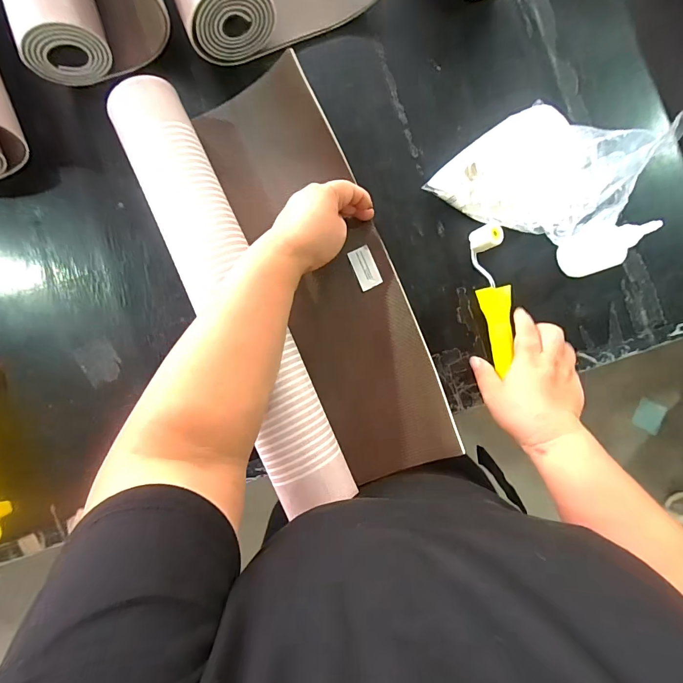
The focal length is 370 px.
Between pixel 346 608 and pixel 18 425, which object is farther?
pixel 18 425

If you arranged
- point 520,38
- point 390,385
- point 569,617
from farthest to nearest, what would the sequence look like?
point 520,38 > point 390,385 > point 569,617

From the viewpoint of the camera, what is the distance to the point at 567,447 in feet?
1.11

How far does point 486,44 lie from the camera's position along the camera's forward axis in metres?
0.47

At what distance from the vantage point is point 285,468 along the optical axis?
0.36m

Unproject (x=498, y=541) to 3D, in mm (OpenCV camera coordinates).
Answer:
(91, 117, 217)

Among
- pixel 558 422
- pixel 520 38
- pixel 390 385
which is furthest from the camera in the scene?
pixel 520 38

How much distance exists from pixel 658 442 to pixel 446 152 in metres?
1.57

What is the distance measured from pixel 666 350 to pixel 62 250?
1842 mm

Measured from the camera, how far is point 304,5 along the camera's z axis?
459mm

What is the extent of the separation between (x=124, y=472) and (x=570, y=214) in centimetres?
48.6

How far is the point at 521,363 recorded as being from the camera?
0.38m

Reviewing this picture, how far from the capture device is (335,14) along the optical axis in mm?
447

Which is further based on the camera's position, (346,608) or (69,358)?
(69,358)

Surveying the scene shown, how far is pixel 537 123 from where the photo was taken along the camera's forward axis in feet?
1.40

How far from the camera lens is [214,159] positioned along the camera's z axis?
0.42 metres

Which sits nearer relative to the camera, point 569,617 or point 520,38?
point 569,617

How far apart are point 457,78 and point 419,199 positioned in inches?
6.61

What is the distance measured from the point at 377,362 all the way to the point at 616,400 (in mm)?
1498

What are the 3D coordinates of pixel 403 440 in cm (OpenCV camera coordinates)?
(6.6, 10.7, 39.8)

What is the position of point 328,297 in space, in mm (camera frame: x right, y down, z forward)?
(-15, -51, 437)

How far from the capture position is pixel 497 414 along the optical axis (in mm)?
382

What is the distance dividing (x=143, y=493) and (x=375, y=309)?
0.29m
